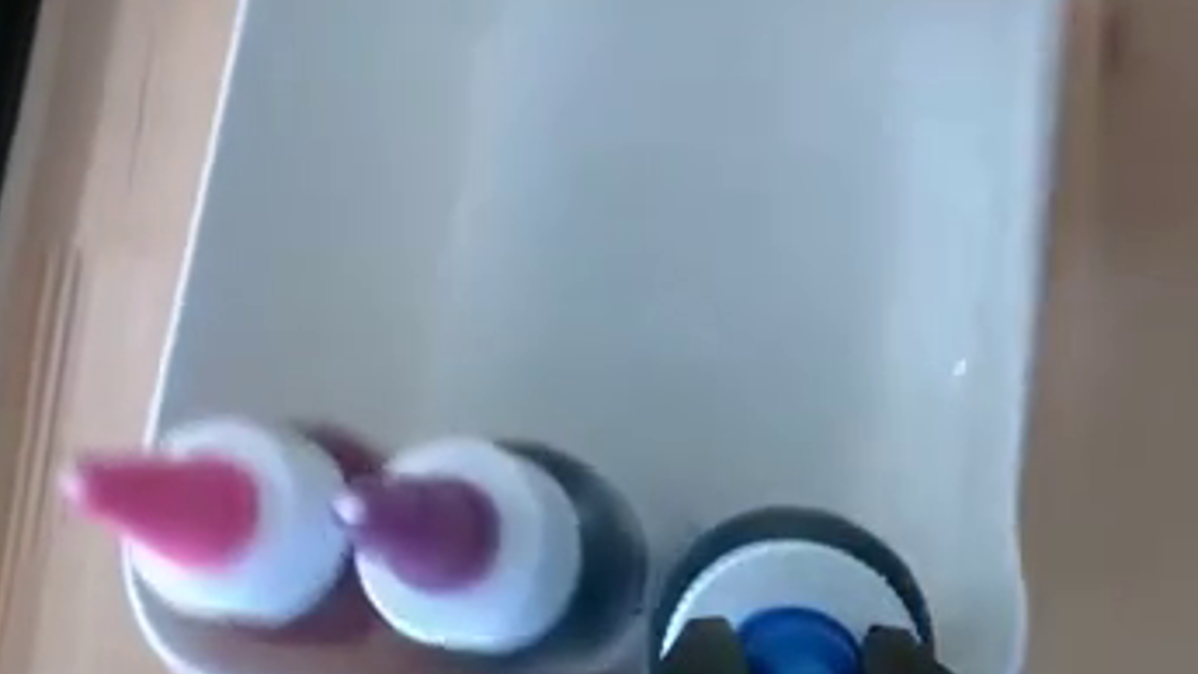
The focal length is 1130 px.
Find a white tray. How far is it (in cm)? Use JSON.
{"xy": [626, 203], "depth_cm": 25.8}
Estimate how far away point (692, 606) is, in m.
0.116
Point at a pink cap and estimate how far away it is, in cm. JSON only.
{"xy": [178, 502], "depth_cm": 14.9}
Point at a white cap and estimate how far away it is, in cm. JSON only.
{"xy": [487, 616], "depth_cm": 15.1}
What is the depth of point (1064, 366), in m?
0.236
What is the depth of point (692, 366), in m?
0.248
